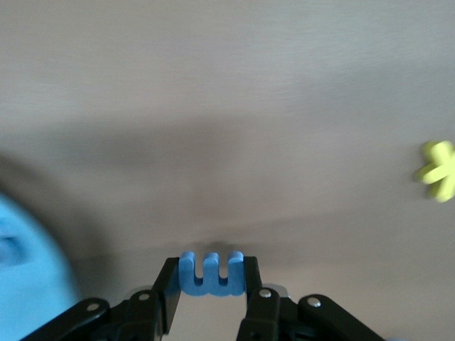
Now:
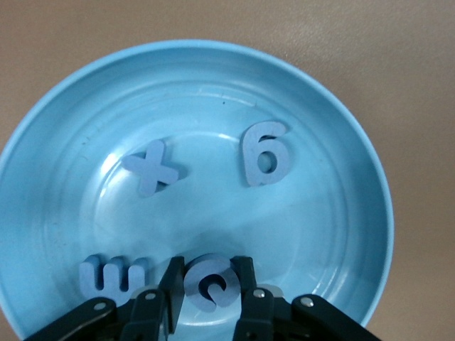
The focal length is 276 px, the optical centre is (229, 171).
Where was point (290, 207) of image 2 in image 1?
[23, 292]
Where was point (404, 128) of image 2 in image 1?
[143, 249]
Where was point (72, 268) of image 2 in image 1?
out of view
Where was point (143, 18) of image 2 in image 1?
out of view
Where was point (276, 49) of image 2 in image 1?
[28, 159]
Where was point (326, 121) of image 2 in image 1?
[40, 239]
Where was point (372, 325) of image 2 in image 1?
out of view
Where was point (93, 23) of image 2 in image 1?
out of view
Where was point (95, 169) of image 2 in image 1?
out of view
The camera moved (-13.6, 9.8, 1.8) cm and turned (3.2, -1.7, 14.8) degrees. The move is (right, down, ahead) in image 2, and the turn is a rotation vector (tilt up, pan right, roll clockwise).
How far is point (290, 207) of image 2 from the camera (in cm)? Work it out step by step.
Same point in image 1: (23, 292)
Lens distortion: small
Corrected for the turn = (23, 292) rotated by (-3.2, 1.7, -14.8) degrees = (69, 357)
Shift in x = 69 - 290 = -221 px
Pixels from centre = 69 - 229 = -160 px
Depth = (focal length * move right - pixels from centre * move ahead) / shift = (276 * (-13.6) - (-160) * 1.8) / (-221) = (-3753.6 - (-288)) / (-221) = -3465.6 / (-221) = 15.7 cm
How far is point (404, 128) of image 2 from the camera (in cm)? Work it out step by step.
Same point in image 1: (143, 249)
Lens distortion: small
Corrected for the turn = (143, 249) rotated by (-3.2, 1.7, -14.8) degrees = (175, 284)
Shift in x = 175 - 404 = -229 px
Pixels from centre = 175 - 229 = -54 px
Depth = (focal length * move right - pixels from centre * move ahead) / shift = (276 * (-13.6) - (-54) * 1.8) / (-229) = (-3753.6 - (-97.2)) / (-229) = -3656.4 / (-229) = 16.0 cm
